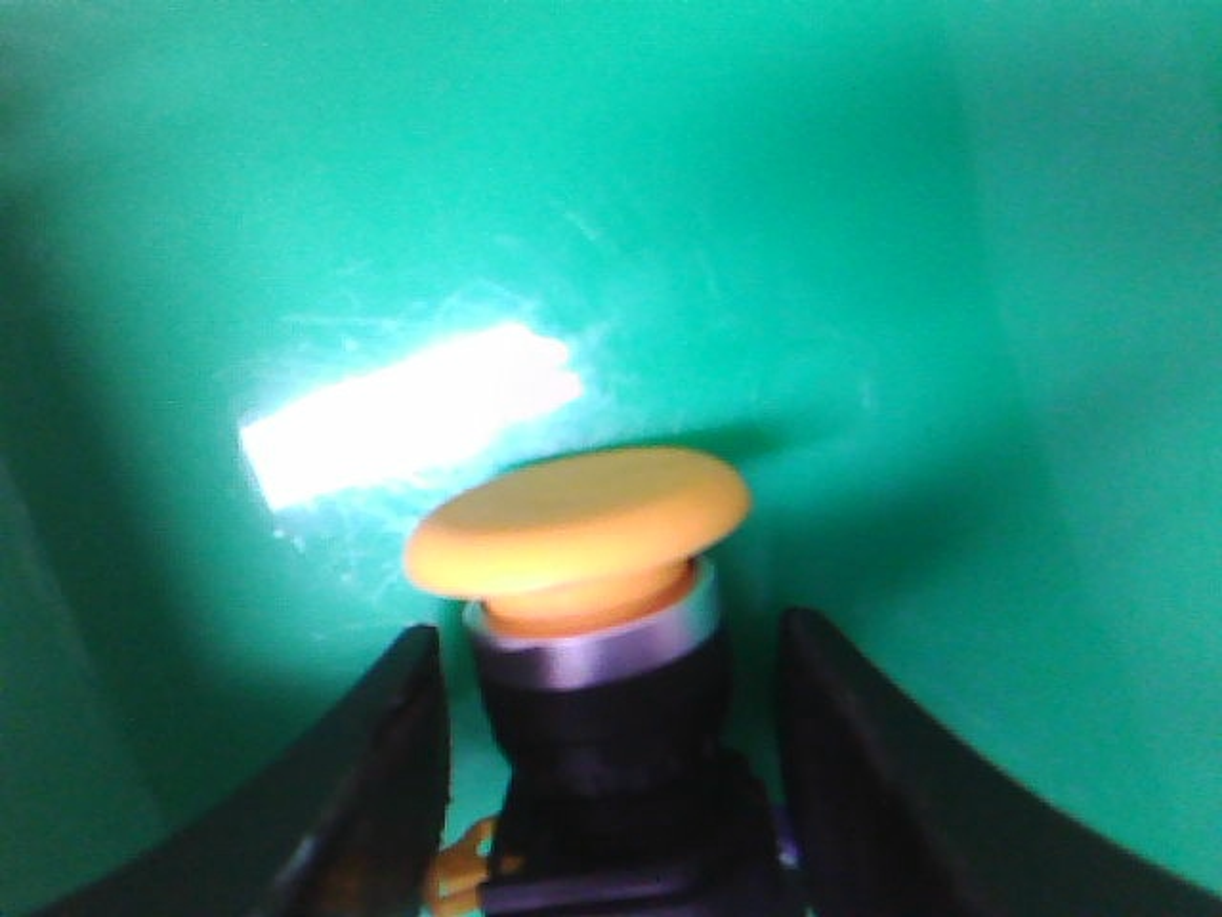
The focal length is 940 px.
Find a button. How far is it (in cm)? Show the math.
Location: (583, 526)
Edge pixels: (409, 576), (745, 513)
Apparent span = sqrt((745 - 409)^2 + (576 - 513)^2) = 342 px
True span ≈ 3.8 cm
Depth = focal length * true span / apparent span = 940 * 3.8 / 342 = 10.4 cm
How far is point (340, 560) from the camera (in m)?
0.127
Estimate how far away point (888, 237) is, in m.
0.119
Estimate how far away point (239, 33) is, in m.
0.116
